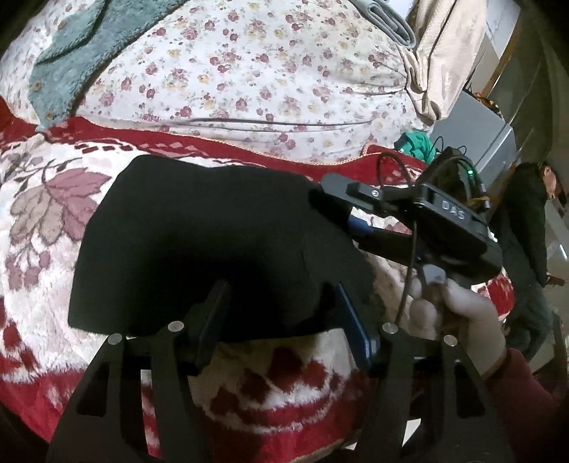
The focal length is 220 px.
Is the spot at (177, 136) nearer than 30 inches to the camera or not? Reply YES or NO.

YES

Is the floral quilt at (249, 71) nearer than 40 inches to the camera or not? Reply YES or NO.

YES

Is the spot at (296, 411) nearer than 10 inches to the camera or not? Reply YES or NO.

YES

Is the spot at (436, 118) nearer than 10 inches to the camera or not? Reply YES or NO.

NO

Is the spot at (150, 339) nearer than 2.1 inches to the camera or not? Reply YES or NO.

NO

